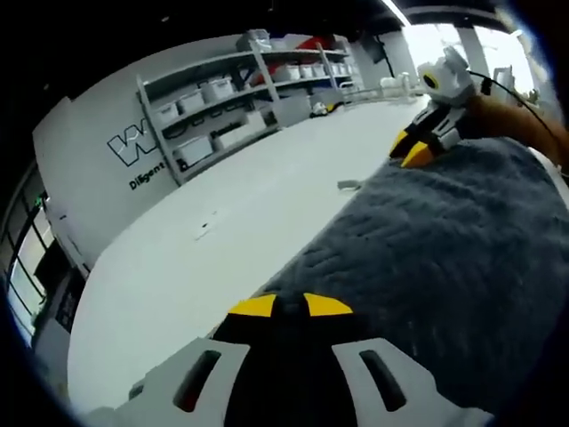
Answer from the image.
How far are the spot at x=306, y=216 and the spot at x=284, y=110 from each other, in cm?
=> 219.0 cm
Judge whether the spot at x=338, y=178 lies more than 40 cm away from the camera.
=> no
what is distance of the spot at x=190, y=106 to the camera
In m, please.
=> 1.634 m
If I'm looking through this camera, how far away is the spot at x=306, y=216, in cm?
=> 21.0 cm
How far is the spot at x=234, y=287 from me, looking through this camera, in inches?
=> 6.2 in
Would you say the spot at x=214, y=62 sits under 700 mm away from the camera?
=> no
